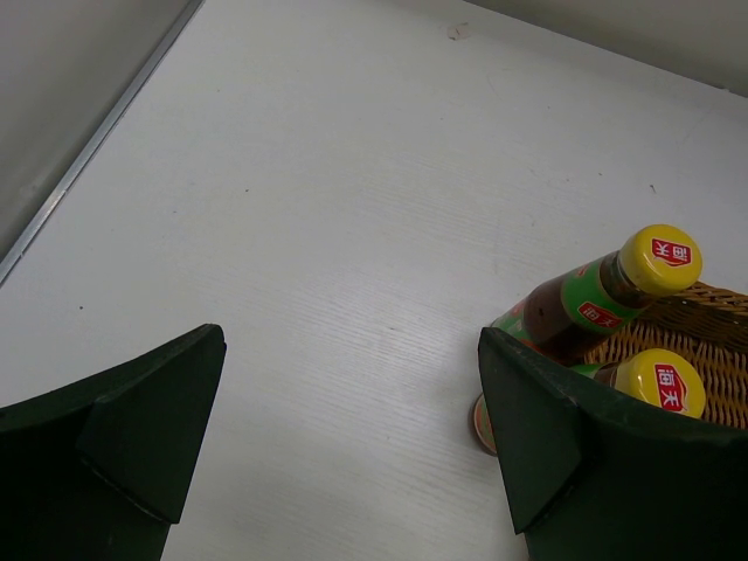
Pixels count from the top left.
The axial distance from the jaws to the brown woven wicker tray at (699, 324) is 13.2 cm.
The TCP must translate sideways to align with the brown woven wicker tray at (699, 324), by 28.0 cm right.
